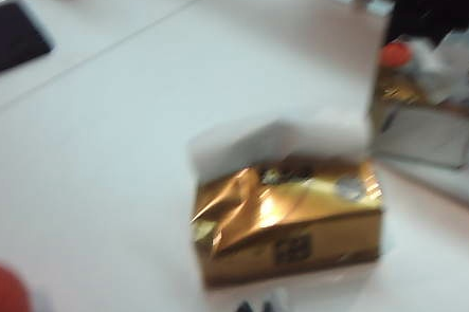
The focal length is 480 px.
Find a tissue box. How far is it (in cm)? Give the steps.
Position in the image: (292, 215)
Endpoints: (193, 231), (381, 200)
Apparent span = √((381 - 193)² + (231 - 200)²) = 191 px
Real span ≈ 12.9 cm
Depth = focal length · real span / apparent span = 480 · 12.9 / 191 = 32.4 cm
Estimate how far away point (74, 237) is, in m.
0.391
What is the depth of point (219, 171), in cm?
34.3
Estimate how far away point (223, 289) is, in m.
0.351
